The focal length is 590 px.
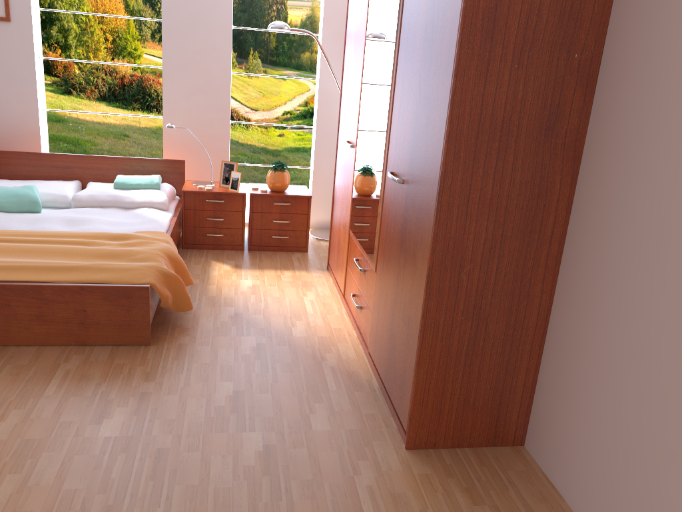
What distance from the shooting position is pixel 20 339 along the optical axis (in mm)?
2654

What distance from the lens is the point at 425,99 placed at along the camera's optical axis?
6.71ft

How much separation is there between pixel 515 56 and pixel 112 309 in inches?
78.5

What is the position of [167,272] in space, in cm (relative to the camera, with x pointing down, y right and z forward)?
(8, -85, 288)

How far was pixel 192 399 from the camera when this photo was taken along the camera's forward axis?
236 cm

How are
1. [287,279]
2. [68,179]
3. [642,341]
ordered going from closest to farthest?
[642,341] → [287,279] → [68,179]

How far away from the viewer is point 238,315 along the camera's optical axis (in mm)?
3174

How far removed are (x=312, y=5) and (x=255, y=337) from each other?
450 cm

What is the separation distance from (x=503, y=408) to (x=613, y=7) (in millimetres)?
1379

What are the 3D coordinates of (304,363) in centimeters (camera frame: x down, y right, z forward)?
(49, -17, 272)

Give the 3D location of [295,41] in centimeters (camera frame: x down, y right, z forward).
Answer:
(-231, -49, 637)

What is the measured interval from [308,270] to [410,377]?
6.35 feet

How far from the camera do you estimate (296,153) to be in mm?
6720

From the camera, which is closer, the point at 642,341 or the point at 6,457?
the point at 642,341

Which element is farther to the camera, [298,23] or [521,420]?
[298,23]

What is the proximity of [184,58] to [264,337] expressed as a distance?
2557 millimetres

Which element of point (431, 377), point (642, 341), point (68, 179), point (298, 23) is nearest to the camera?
point (642, 341)

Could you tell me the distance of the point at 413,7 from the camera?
7.26 ft

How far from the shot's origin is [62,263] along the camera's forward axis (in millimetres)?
2769

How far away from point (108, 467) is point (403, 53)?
1.84 m

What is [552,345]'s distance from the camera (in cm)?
206

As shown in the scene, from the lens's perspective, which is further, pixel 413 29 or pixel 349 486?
pixel 413 29

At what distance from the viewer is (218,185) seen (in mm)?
4326
